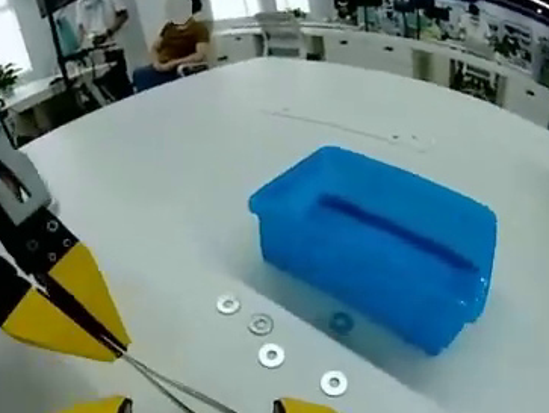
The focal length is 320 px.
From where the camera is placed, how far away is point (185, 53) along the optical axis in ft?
6.617

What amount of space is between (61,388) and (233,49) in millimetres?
3643

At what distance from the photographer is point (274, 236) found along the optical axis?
234 mm

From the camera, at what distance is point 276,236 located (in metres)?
0.234

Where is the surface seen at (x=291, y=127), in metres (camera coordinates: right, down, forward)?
(0.030, -0.126, 0.507)

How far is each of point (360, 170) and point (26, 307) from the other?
27.7 cm

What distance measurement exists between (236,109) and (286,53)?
2.648 m

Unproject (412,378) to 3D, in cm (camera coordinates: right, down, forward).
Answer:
(9.6, 10.5, 17.3)

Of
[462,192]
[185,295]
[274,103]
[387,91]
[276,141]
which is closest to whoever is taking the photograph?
[185,295]

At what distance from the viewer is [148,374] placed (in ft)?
0.565

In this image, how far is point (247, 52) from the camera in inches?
126.25

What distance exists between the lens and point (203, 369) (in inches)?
7.06

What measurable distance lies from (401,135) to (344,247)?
0.362 meters

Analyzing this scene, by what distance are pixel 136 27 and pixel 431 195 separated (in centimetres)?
440.9

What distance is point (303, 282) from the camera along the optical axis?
0.241 metres

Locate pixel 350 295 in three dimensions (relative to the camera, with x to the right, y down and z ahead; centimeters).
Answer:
(5.5, 6.0, 21.4)

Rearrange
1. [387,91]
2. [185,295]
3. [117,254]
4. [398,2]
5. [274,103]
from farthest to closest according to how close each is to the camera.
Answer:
[398,2] > [387,91] > [274,103] > [117,254] > [185,295]

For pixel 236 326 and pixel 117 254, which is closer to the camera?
pixel 236 326

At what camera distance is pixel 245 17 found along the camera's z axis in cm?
459.5

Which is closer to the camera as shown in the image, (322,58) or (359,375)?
(359,375)

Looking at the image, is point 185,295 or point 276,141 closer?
point 185,295

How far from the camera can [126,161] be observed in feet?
1.431

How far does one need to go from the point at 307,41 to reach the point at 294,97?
253.2 centimetres
